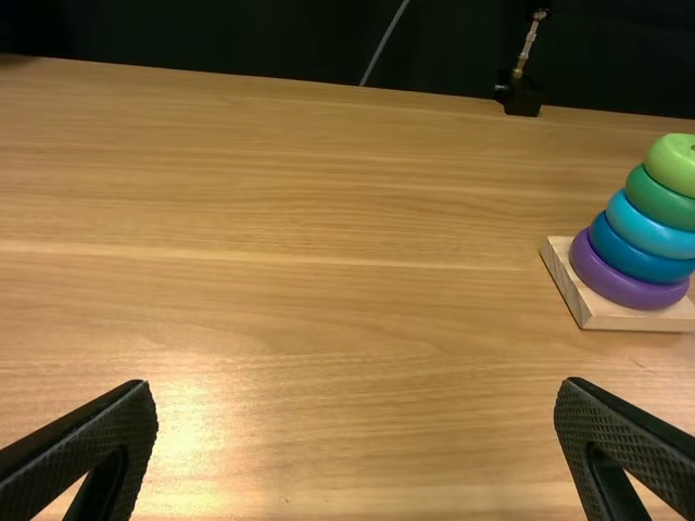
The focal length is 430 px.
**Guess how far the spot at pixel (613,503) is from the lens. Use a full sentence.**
Measured from the camera, the spot at pixel (613,503) is 6.6 centimetres away.

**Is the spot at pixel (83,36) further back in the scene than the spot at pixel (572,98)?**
no

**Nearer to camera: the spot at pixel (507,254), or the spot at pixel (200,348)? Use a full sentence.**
Between the spot at pixel (507,254) and the spot at pixel (200,348), the one closer to the camera is the spot at pixel (200,348).

